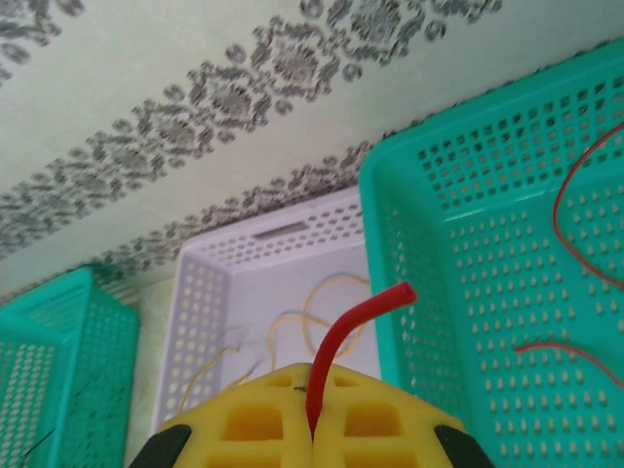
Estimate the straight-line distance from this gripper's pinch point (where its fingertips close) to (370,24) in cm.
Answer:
23.0

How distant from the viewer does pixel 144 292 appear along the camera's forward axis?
0.587m

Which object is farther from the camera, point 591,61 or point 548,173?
point 548,173

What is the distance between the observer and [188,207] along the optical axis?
0.413 metres

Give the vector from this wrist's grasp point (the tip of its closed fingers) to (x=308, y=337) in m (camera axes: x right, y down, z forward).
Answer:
(-0.005, 0.070, 0.313)

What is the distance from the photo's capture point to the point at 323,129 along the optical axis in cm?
32.1

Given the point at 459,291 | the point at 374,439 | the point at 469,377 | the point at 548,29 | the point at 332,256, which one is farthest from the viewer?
the point at 332,256

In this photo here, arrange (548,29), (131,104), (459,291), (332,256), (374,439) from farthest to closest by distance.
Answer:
(332,256) > (459,291) > (131,104) > (548,29) > (374,439)

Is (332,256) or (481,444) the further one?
(332,256)

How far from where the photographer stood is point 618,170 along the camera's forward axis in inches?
12.22

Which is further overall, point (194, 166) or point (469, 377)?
point (194, 166)

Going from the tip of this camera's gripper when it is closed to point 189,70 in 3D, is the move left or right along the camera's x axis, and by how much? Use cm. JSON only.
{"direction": "left", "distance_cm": 8.6}

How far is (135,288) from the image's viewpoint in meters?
0.593

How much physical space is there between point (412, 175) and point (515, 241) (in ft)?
0.352

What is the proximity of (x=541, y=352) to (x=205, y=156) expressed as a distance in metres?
0.322

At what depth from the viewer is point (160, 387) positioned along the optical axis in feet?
1.243

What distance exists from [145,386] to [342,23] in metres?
0.492

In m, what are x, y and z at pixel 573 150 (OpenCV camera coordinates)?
(0.210, -0.070, 0.304)

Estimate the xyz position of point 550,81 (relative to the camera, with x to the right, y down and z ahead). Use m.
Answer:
(0.167, -0.110, 0.267)

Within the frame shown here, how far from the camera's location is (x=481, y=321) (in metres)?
0.324

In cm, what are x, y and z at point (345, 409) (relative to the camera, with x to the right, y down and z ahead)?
(0.6, 3.1, 7.0)

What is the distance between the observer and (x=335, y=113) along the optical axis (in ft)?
1.007

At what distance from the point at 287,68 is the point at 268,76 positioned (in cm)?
1.5

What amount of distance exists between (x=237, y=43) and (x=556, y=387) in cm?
33.2

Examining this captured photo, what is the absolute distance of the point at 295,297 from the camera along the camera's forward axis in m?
0.435

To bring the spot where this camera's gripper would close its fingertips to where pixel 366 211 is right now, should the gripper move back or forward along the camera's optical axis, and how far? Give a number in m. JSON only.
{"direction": "forward", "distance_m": 0.211}

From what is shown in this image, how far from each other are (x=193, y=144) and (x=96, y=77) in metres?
0.087
